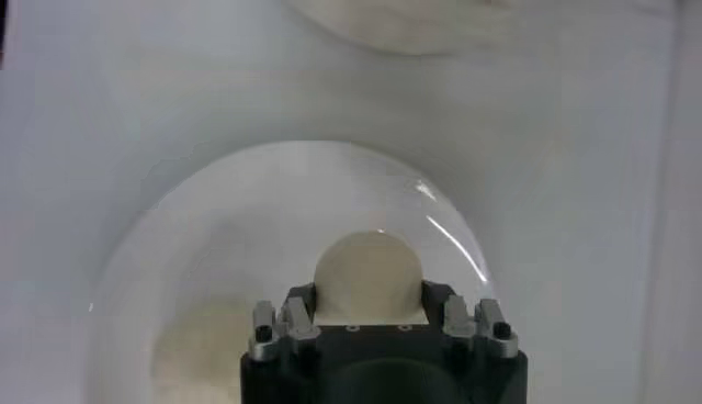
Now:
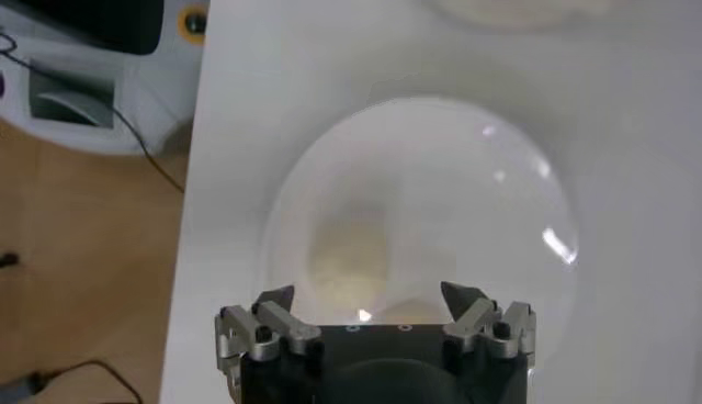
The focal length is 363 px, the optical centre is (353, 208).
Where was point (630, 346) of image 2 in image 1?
out of view
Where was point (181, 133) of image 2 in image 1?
hidden
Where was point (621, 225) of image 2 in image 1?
[541, 279]
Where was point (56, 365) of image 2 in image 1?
out of view
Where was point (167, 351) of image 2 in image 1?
out of view
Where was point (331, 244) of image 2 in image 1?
[190, 326]
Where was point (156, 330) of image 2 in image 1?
hidden
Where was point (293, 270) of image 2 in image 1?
[136, 364]
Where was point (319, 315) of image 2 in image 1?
out of view
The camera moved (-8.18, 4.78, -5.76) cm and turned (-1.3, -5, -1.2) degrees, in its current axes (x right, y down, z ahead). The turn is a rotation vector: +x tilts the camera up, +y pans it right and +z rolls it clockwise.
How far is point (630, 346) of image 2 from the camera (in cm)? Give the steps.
In image 1: out of view, so can't triangulate
Depth by eye ~ 40.6 cm
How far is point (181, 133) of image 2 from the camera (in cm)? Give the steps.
In image 1: hidden, so can't triangulate
Depth by eye ~ 89.0 cm
